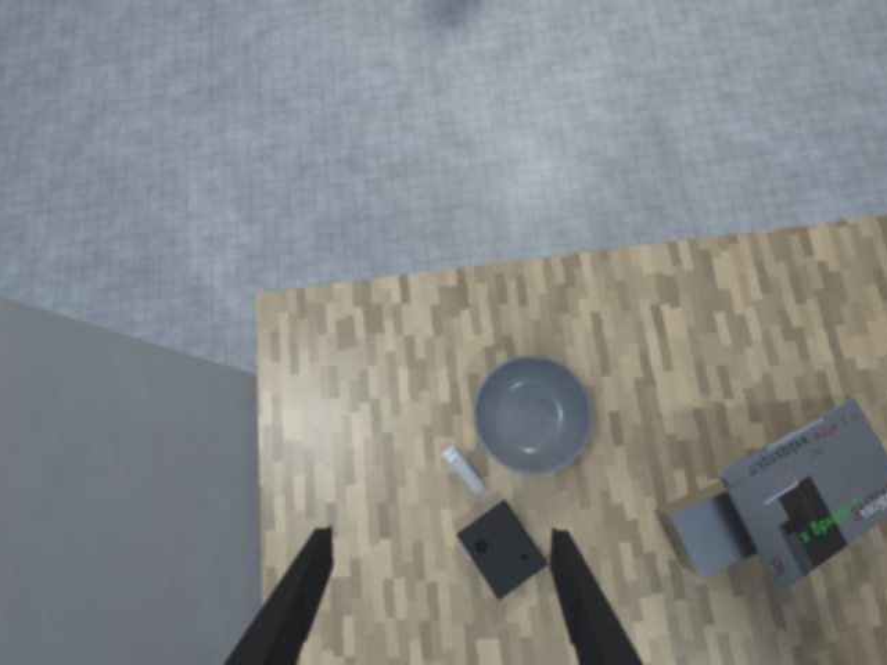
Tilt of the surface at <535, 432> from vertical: 90 deg
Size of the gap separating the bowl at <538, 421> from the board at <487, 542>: 3.3 centimeters
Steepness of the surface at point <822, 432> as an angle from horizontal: 21 deg
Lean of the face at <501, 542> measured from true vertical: 90 deg
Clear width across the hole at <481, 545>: 1.2 centimeters
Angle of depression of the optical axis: 77 deg
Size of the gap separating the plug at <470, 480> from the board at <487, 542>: 1.8 centimeters
